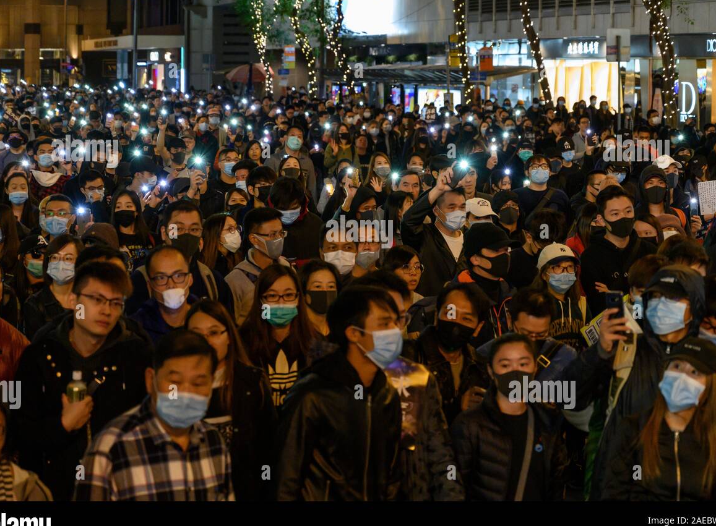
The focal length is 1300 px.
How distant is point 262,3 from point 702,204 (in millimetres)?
45540

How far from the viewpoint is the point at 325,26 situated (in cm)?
4933

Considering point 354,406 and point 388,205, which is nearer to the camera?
point 354,406

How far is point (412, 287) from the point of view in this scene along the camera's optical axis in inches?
328

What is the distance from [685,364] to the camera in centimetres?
530

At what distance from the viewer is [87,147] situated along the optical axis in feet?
53.9

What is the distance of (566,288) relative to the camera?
26.6 feet

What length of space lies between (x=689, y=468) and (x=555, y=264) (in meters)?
2.89

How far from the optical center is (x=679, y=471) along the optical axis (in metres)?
5.33

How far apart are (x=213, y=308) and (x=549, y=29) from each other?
4354 cm

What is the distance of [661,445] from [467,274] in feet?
10.2

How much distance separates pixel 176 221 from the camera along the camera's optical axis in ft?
30.0

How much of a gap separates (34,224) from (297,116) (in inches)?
680

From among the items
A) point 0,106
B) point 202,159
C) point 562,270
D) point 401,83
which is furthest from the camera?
point 401,83

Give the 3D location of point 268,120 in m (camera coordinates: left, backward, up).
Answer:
(1.86, -26.97, 2.95)

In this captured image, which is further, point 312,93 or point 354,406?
point 312,93

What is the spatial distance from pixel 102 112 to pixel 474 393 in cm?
3187

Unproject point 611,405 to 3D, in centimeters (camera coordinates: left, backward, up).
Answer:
(-114, -584, -64)

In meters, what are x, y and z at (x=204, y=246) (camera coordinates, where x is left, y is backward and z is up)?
(1.11, -9.45, 0.12)

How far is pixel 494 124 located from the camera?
84.4 ft

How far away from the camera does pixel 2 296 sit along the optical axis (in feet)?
25.8
